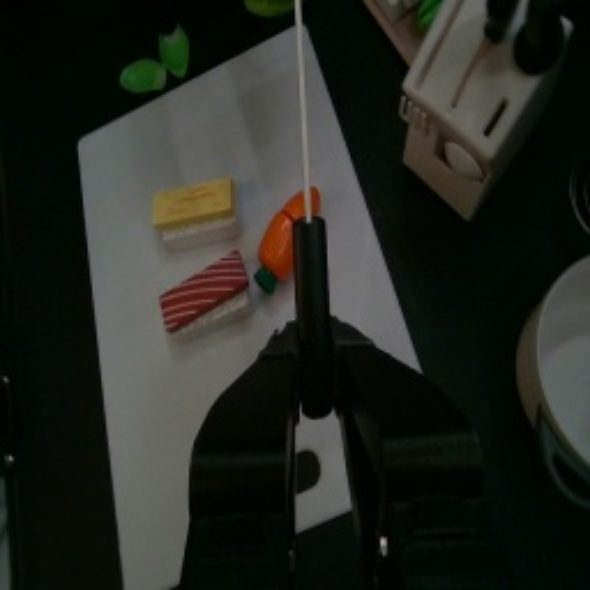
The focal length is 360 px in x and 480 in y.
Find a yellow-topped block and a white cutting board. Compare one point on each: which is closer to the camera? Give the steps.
Yellow-topped block: at (213, 199), depth ≈ 34.5 cm
White cutting board: at (238, 120), depth ≈ 40.2 cm
Comparison: 34.5 < 40.2
Closer to the camera: yellow-topped block
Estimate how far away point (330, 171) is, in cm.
36.6
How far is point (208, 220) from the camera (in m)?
0.349
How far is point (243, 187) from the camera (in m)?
0.379
